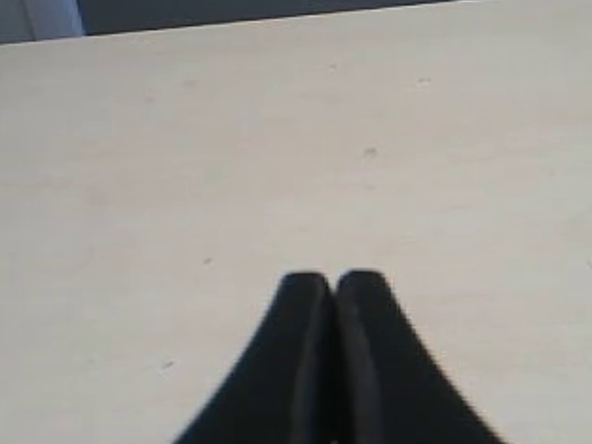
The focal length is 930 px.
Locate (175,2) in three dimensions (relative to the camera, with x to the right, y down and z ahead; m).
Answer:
(-0.136, -0.245, 1.029)

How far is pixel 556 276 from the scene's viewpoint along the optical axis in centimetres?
42.3

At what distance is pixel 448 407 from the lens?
3.39 inches

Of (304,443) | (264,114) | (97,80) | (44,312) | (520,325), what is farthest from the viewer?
(97,80)

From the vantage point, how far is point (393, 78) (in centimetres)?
60.0

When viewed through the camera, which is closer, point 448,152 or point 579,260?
point 579,260

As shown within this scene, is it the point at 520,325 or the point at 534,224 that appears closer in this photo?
the point at 520,325

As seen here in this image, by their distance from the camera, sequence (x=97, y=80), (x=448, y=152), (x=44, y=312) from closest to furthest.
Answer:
(x=44, y=312) < (x=448, y=152) < (x=97, y=80)

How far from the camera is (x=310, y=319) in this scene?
0.104 meters

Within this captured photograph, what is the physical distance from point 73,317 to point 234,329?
7.9 centimetres

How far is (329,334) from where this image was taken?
100mm

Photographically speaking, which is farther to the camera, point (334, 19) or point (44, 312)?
point (334, 19)

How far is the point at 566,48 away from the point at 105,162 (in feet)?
1.001

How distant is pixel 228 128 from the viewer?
1.893 feet

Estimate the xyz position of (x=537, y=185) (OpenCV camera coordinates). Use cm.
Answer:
(12.6, -1.9, 48.4)

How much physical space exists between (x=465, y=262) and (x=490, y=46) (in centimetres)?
23.3

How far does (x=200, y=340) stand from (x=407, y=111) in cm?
21.4

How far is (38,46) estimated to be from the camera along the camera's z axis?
724 mm

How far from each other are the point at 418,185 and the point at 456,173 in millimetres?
23

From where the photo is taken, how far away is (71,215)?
521mm

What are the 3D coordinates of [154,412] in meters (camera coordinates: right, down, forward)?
(-0.057, 0.076, 0.393)

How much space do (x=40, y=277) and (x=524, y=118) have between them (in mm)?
280

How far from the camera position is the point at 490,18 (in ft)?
2.155
